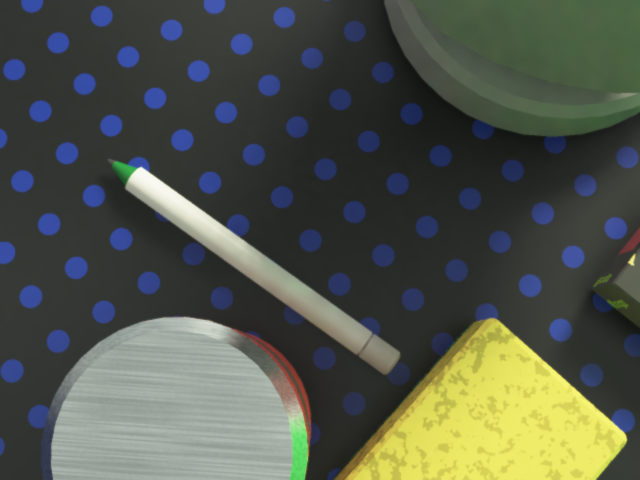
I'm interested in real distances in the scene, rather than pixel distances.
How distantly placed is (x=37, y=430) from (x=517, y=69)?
0.767 feet

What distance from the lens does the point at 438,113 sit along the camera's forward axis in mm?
363

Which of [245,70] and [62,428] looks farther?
[245,70]

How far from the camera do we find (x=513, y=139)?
1.185 feet

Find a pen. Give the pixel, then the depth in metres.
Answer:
(258,267), 0.343 metres

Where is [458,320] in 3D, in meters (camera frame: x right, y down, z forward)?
(0.056, 0.033, 0.351)

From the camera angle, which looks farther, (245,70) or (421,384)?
(245,70)

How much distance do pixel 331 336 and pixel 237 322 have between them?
3.9cm

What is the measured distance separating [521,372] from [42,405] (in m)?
0.187

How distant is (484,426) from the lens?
309 millimetres

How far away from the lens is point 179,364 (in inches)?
9.43

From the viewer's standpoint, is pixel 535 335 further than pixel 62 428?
Yes

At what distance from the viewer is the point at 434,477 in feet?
1.004

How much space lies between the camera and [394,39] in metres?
0.367

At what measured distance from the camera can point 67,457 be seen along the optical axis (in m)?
0.236

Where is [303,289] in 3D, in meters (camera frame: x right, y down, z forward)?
(-0.007, 0.020, 0.343)

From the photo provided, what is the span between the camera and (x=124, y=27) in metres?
0.368

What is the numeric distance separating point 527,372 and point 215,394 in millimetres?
126
